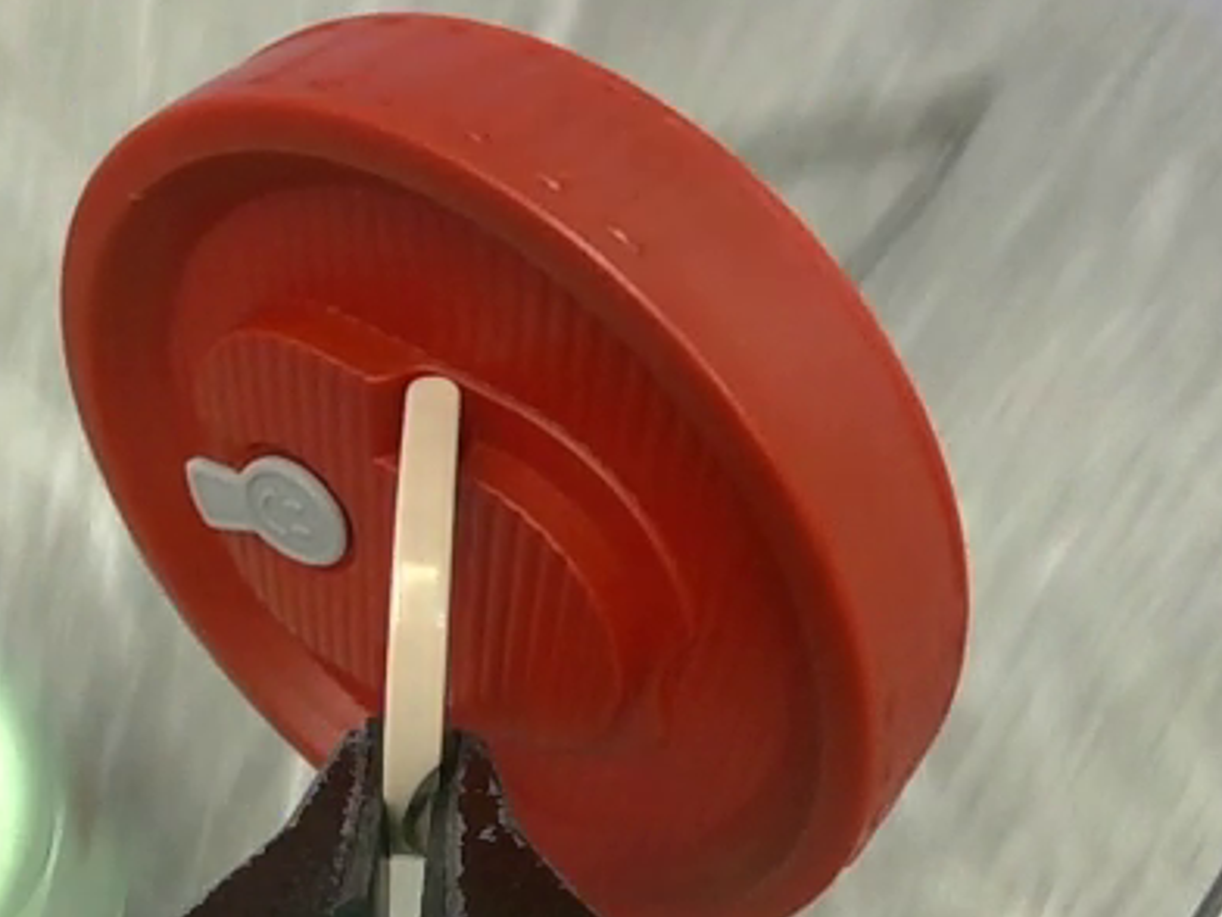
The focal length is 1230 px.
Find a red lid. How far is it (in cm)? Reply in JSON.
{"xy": [537, 481], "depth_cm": 12.6}
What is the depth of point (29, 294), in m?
0.510
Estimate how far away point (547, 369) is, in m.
0.116
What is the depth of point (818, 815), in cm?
12.9
